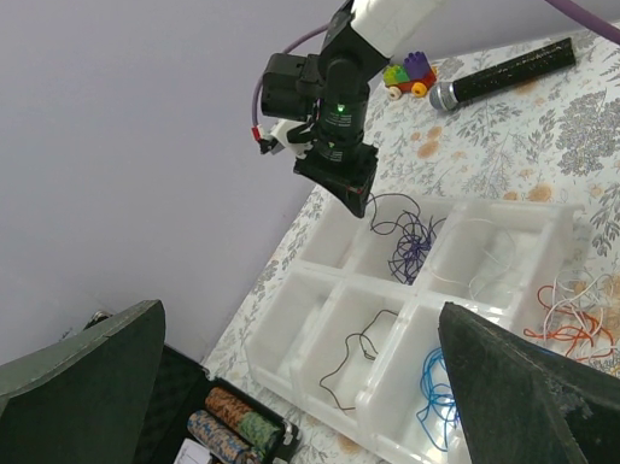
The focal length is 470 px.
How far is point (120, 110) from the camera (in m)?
0.740
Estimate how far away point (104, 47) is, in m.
0.715
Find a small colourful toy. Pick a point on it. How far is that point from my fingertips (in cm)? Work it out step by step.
Where the fingertips would meet: pixel (302, 313), depth ≈ 14.9 cm
Small colourful toy: pixel (414, 77), depth ≈ 91.3 cm
Forward = object depth − fingertip depth = 91.3 − 14.9 = 76.4 cm
Right of the fingertips ≈ 21.0 cm
Down from the fingertips ≈ -36.4 cm
Distance = √(forward² + right² + down²) = √(76.4² + 21.0² + (-36.4)²) = 87.2 cm
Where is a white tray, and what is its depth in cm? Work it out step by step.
Pixel: (341, 281)
Edge pixels: (346, 436), (456, 200)
Size in pixels = √((456 − 346)² + (436 − 200)²) = 260 px
Real size ≈ 34.6 cm
Depth = focal length × real size ÷ size in pixels = 470 × 34.6 ÷ 260 = 62.5 cm
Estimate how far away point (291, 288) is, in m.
0.737
